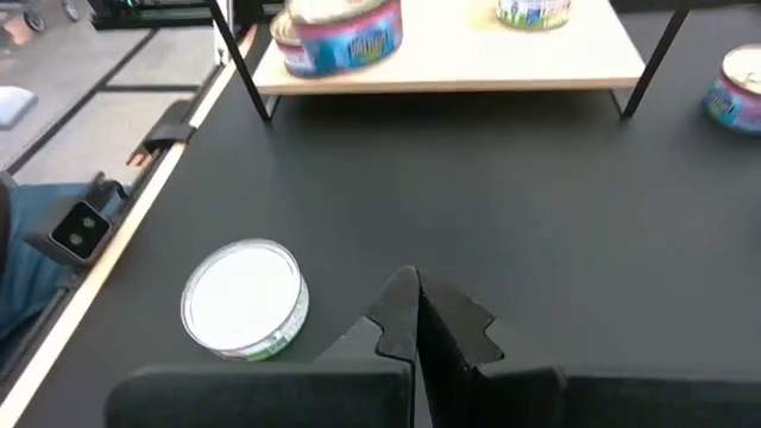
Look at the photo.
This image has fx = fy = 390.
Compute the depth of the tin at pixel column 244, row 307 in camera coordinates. ~26.6 cm
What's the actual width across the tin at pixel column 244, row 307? ~9.1 cm
